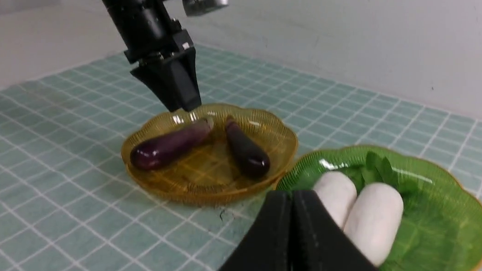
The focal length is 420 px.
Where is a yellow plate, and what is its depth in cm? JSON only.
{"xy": [202, 180], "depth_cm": 62.3}
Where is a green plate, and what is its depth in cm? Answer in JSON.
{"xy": [445, 227], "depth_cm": 53.3}
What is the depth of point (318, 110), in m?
0.85
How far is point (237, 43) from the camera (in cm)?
112.6
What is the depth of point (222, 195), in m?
0.53
